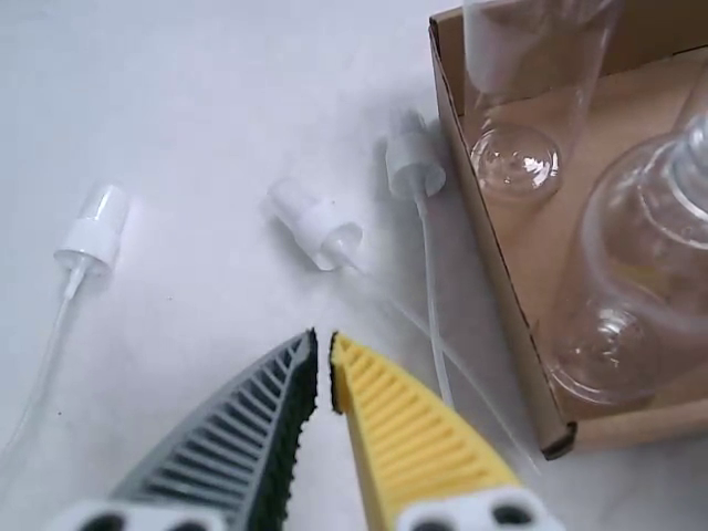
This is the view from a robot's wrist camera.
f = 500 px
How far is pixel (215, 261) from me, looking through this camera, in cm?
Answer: 22.1 cm
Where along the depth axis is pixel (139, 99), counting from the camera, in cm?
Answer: 28.2 cm
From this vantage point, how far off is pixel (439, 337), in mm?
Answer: 184 mm
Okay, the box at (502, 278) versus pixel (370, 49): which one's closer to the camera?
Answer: the box at (502, 278)
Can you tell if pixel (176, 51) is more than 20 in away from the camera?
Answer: no
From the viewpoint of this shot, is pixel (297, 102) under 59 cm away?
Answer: yes
